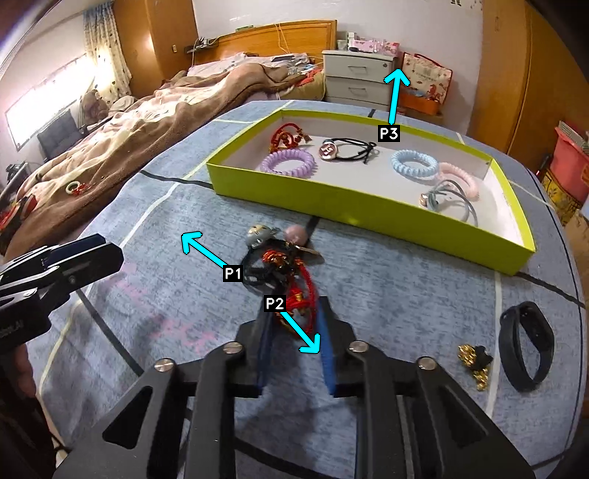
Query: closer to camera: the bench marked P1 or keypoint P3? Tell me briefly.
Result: The bench marked P1 sits closer.
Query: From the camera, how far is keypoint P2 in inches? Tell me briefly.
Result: The depth is 4.3 inches.
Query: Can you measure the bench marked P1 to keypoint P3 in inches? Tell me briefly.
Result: 63.3 inches or so.
